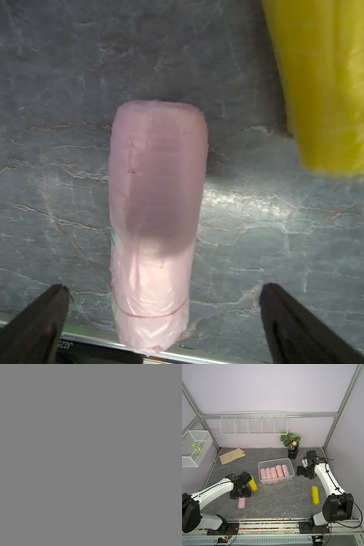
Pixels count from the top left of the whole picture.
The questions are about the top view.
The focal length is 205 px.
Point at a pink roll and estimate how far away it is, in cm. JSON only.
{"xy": [157, 220], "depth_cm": 9.4}
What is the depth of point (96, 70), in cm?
11.4
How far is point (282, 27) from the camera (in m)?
0.08
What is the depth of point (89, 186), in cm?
14.2
